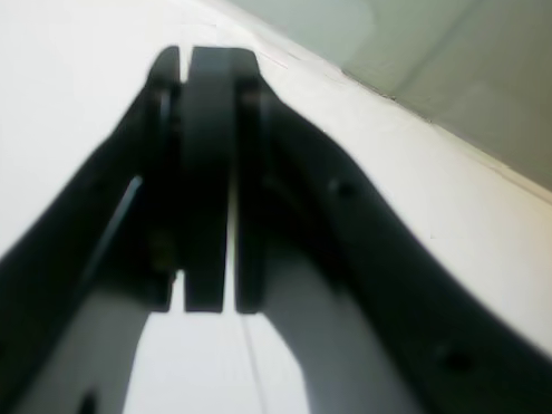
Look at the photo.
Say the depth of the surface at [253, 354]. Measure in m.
0.31 meters
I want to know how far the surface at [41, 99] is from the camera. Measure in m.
0.35 meters
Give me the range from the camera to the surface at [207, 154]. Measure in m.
0.09 meters
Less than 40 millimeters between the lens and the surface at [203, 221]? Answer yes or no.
no
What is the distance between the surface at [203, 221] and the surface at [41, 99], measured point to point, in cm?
30 centimeters
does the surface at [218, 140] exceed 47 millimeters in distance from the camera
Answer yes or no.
yes
